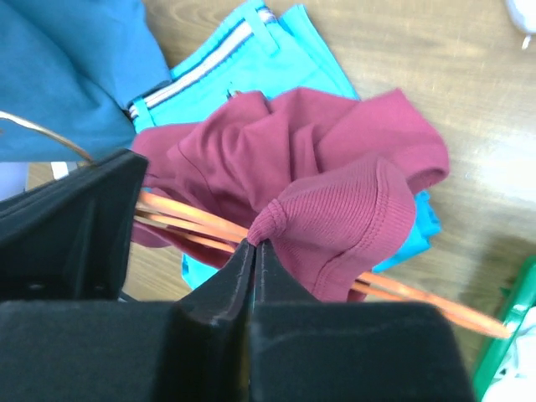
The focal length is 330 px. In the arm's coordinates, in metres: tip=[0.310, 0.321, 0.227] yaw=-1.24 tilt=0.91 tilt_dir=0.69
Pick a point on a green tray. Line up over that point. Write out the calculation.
Green tray: pixel (522, 299)
Going straight down, the gripper lands at: (348, 213)
Offset right in the picture ≈ 0.135 m
Offset up in the picture ≈ -0.055 m
Picture right, in the arm's axes = (cos(yaw), sin(yaw)) = (cos(-1.24), sin(-1.24)) = (0.325, -0.946)
Picture up, in the arm's axes = (-sin(yaw), cos(yaw)) = (0.946, 0.325)
Move = offset right × picture right + offset up × picture up = 0.135 × (0.325, -0.946) + (-0.055) × (0.946, 0.325) = (-0.008, -0.146) m
New position = tip + move = (0.310, 0.321) + (-0.008, -0.146) = (0.302, 0.175) m
Length of the move = √((-0.008)² + (-0.146)²) = 0.146 m
Lined up before the move (within 0.02 m)? 0.146 ≥ 0.02, so no
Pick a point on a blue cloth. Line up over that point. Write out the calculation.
Blue cloth: pixel (79, 58)
Going straight down, the gripper lands at: (348, 213)
Offset right in the picture ≈ -0.313 m
Offset up in the picture ≈ 0.190 m
Picture right, in the arm's axes = (cos(yaw), sin(yaw)) = (cos(-1.24), sin(-1.24)) = (0.325, -0.946)
Picture up, in the arm's axes = (-sin(yaw), cos(yaw)) = (0.946, 0.325)
Move = offset right × picture right + offset up × picture up = -0.313 × (0.325, -0.946) + 0.190 × (0.946, 0.325) = (0.078, 0.358) m
New position = tip + move = (0.310, 0.321) + (0.078, 0.358) = (0.388, 0.679) m
Length of the move = √(0.078² + 0.358²) = 0.366 m
Lined up before the move (within 0.02 m)? 0.366 ≥ 0.02, so no
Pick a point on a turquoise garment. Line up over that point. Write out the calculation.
Turquoise garment: pixel (255, 52)
Going straight down, the gripper lands at: (348, 213)
Offset right in the picture ≈ -0.078 m
Offset up in the picture ≈ 0.159 m
Picture right, in the arm's axes = (cos(yaw), sin(yaw)) = (cos(-1.24), sin(-1.24)) = (0.325, -0.946)
Picture up, in the arm's axes = (-sin(yaw), cos(yaw)) = (0.946, 0.325)
Move = offset right × picture right + offset up × picture up = -0.078 × (0.325, -0.946) + 0.159 × (0.946, 0.325) = (0.125, 0.125) m
New position = tip + move = (0.310, 0.321) + (0.125, 0.125) = (0.435, 0.446) m
Length of the move = √(0.125² + 0.125²) = 0.177 m
Lined up before the move (within 0.02 m)? 0.177 ≥ 0.02, so no
